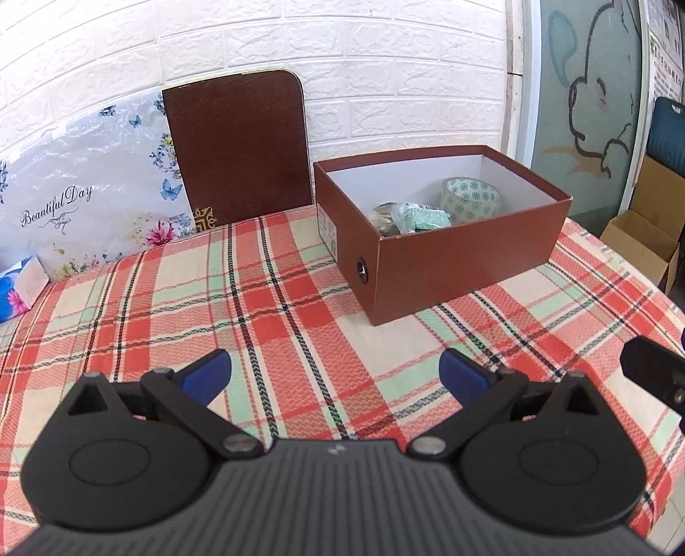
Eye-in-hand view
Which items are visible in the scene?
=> An open reddish-brown box containing a patterned roll and a small packet, a dark brown board, a floral sheet, a tablecloth and a cardboard box are visible.
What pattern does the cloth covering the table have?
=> A plaid pattern
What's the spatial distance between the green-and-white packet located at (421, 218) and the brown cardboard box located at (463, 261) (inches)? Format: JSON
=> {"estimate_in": 2.6}
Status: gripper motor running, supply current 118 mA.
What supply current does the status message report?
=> The reported supply current is 118 mA.
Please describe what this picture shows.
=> A black gripper is positioned before a cloth-covered surface on which an open box holding a few items rests against a white wall.
